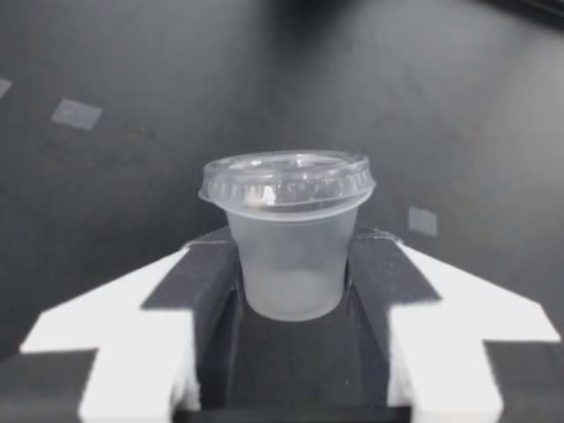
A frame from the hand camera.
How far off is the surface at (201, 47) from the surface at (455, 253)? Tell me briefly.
Best guess: 0.222 m.
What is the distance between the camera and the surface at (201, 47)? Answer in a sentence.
The depth is 0.395 m.
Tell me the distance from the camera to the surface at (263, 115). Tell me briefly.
Close to 0.370 m.
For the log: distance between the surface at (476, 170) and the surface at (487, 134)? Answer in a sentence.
That's roughly 0.045 m.
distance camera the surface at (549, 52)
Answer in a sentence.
I'd say 0.524 m.
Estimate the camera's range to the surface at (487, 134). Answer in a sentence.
I'd say 0.423 m.
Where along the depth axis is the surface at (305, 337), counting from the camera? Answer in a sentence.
It's 0.279 m away.
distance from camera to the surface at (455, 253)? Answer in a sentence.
It's roughly 0.341 m from the lens.
